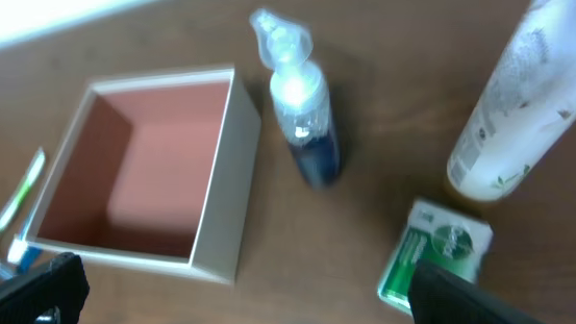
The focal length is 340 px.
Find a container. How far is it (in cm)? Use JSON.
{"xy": [143, 202], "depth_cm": 40.2}
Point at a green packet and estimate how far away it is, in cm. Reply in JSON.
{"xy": [446, 239], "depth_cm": 26.0}
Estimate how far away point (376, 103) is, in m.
0.36
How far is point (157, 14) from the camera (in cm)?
55.2
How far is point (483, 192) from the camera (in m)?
0.25
